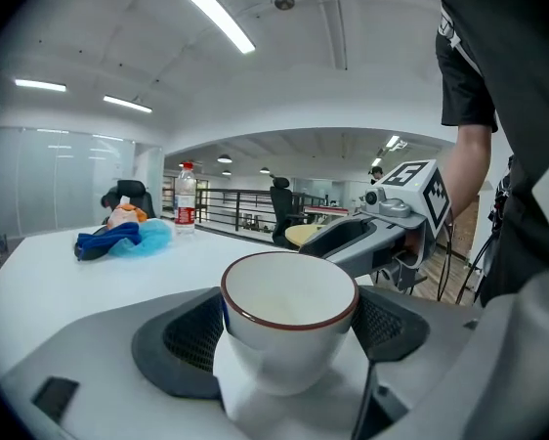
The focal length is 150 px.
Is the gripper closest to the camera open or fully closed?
It is open, with its two fingers apart on either side of a white cup.
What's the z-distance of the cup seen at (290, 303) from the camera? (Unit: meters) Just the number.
0.06
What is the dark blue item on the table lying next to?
It is lying next to a light blue, see-through crumpled item.
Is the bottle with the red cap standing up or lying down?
The bottle is standing upright.
